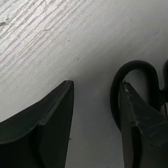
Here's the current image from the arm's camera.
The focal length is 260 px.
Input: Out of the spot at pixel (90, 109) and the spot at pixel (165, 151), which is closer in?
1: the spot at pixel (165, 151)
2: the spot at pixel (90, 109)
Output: 1
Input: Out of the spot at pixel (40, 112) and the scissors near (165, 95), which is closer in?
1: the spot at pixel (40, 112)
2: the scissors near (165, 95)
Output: 1
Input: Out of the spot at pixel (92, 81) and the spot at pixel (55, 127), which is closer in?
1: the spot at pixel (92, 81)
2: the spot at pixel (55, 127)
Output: 2
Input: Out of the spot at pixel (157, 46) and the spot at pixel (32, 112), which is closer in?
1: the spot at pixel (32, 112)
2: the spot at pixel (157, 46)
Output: 1
